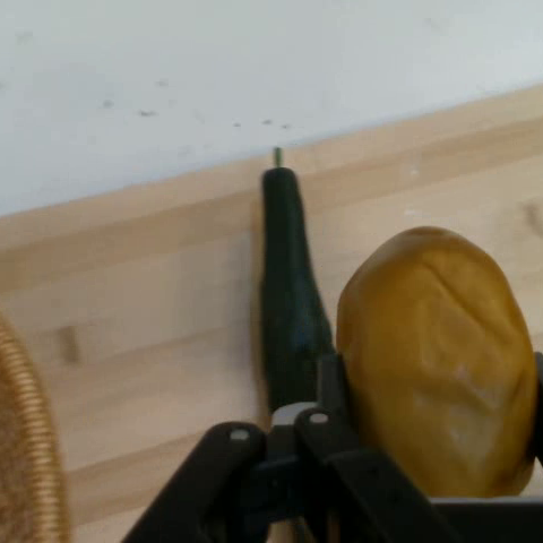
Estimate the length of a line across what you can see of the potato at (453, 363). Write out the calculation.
True size ≈ 4.4 cm
Endpoints: (352, 394), (530, 341)
Size in the image = √((530 - 352)² + (394 - 341)²) = 186 px
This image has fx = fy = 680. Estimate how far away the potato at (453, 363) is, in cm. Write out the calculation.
Distance = focal length × true size / size in the image = 680 × 4.4 / 186 = 16.1 cm
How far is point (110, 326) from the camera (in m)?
0.342
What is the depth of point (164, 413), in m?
0.325
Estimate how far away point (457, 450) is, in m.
0.147
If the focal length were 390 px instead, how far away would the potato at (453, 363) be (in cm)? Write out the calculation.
Distance = focal length × true size / size in the image = 390 × 4.4 / 186 = 9.2 cm
